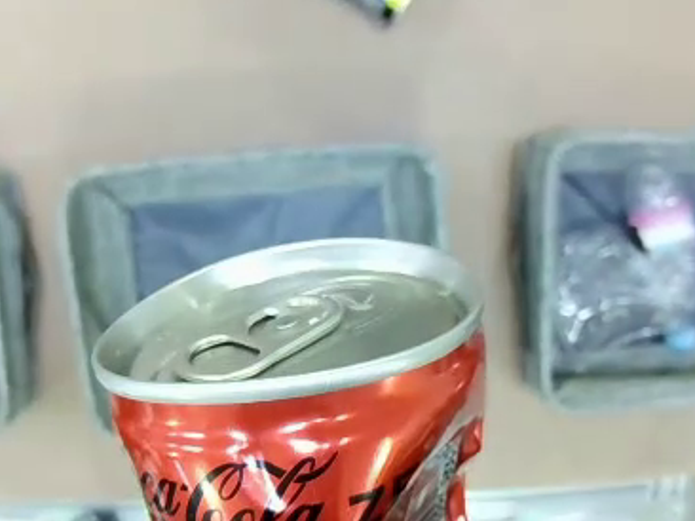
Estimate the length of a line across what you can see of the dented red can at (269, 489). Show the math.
Actual size: about 5.3 cm
Endpoints: (143, 489), (464, 489)
Size in pixels = 464 - 143 = 321 px
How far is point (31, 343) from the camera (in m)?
0.609
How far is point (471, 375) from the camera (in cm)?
10.9
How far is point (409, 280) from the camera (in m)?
0.139
